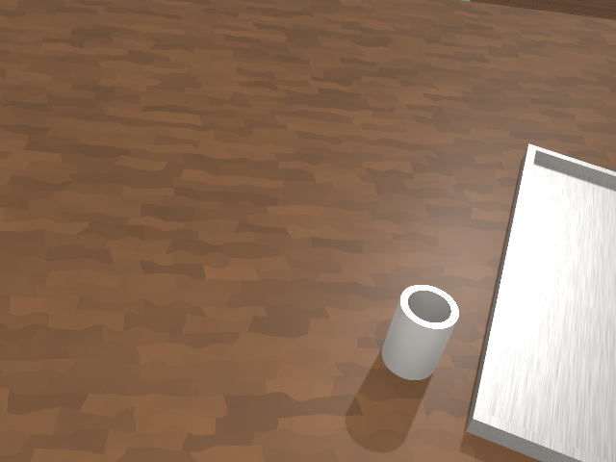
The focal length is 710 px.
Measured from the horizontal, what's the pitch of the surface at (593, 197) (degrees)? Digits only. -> 0
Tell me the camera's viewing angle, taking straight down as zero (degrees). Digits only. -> 51
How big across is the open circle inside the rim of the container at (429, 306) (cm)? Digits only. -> 2.3
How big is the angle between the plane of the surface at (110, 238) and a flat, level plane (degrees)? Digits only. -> 0
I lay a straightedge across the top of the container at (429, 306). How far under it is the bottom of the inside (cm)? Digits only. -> 3.7
